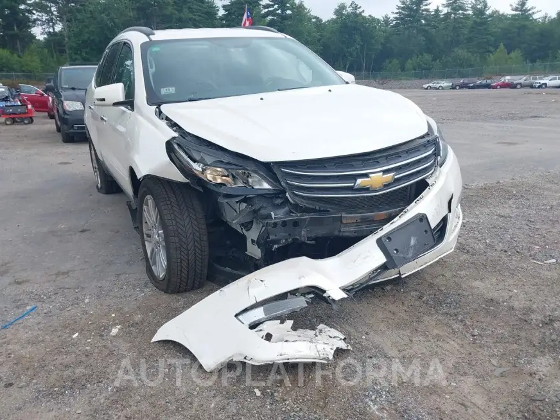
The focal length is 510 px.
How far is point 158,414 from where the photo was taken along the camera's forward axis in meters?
2.47

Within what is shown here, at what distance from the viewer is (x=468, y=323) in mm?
3222

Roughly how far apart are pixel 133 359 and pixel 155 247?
3.36ft

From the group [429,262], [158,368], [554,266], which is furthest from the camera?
[554,266]

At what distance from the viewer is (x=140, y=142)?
3.71 m

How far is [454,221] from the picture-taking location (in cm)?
355

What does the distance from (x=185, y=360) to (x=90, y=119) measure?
4255 mm

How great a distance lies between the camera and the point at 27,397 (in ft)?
8.69

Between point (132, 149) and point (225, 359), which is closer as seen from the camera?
point (225, 359)

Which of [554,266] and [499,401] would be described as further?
[554,266]

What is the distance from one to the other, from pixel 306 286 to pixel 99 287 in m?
1.93

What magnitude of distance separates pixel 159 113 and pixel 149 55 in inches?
37.1

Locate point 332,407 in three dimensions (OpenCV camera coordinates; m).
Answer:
(0.26, 0.97, 2.49)

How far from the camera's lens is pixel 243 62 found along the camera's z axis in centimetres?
447

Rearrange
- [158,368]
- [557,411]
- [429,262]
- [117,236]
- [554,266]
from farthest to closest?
[117,236], [554,266], [429,262], [158,368], [557,411]

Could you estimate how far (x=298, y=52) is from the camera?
4960mm

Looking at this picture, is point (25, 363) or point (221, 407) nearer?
point (221, 407)

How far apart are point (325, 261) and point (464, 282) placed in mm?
1380

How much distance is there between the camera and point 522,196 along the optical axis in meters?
6.14

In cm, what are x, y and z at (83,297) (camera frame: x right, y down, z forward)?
(-148, 66, 382)

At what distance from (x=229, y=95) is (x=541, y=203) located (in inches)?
155

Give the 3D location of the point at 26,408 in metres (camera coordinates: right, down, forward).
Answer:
(-1.28, 1.00, 2.57)

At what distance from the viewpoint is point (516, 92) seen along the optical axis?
4045 centimetres
